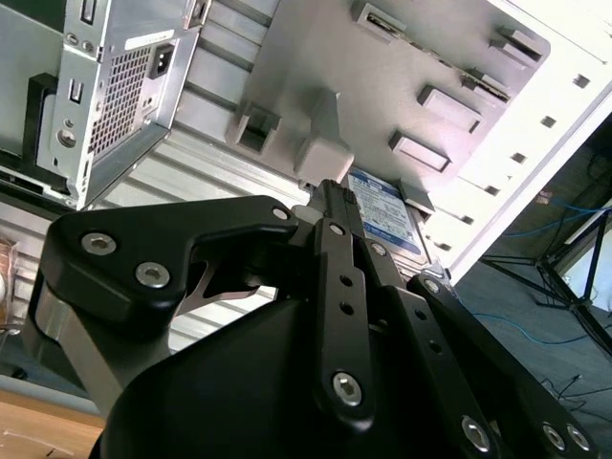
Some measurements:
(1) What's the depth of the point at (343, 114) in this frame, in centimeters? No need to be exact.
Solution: 34 cm
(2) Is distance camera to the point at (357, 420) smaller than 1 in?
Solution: Nope
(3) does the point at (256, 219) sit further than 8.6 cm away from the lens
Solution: Yep
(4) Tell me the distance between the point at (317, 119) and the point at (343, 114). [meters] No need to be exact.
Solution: 0.07 m
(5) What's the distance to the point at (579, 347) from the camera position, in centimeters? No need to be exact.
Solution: 165 cm
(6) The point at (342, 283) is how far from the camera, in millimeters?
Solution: 93 mm
